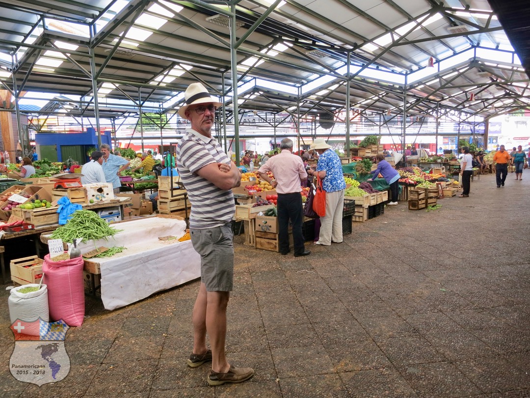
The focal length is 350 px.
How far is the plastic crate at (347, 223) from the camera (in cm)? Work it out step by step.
Edges: (347, 215), (347, 234)
Actual size ≈ 38.3 cm
Apparent size = 234 - 215 = 19 px
Depth = focal length × actual size / apparent size = 350 × 38.3 / 19 = 705.5 cm
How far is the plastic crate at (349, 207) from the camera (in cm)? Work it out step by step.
Edges: (347, 198), (347, 216)
Actual size ≈ 34.7 cm
Apparent size = 216 - 198 = 18 px
Depth = focal length × actual size / apparent size = 350 × 34.7 / 18 = 674.7 cm
